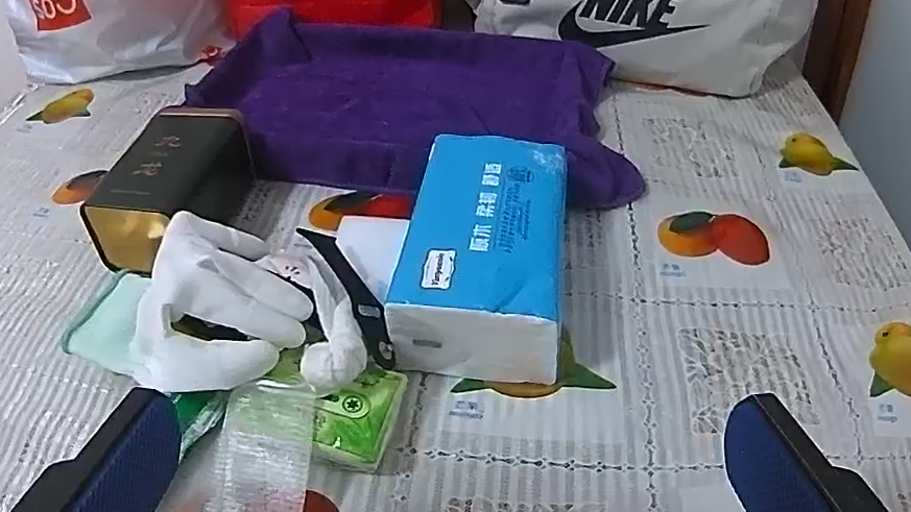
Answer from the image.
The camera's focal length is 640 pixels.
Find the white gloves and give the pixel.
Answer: 217,295
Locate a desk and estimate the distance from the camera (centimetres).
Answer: 754,295, 38.8 cm
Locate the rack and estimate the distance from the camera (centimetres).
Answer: I can't see the rack here.
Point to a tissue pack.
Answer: 483,253
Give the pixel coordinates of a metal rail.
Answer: This image doesn't seem to have a metal rail in it.
